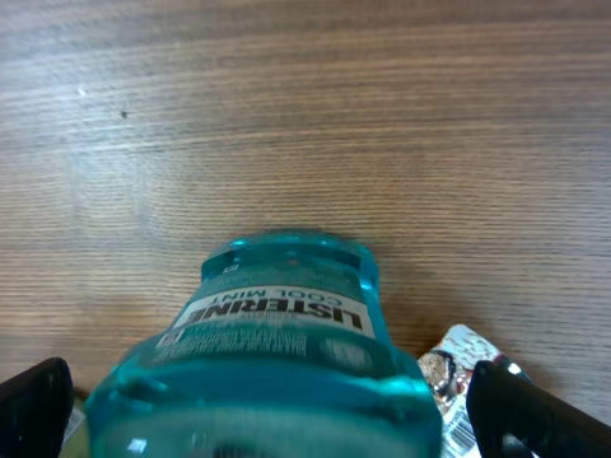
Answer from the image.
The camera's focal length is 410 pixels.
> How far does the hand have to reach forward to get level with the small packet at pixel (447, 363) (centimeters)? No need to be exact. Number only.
7
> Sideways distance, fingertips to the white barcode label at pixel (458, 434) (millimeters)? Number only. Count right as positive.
+85
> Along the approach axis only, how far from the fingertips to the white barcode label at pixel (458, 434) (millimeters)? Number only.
58
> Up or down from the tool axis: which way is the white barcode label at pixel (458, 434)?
down
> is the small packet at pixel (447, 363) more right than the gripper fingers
Yes.
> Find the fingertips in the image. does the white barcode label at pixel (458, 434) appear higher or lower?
Lower.
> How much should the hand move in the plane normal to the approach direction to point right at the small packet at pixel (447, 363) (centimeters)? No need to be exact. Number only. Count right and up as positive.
[+8, -6]
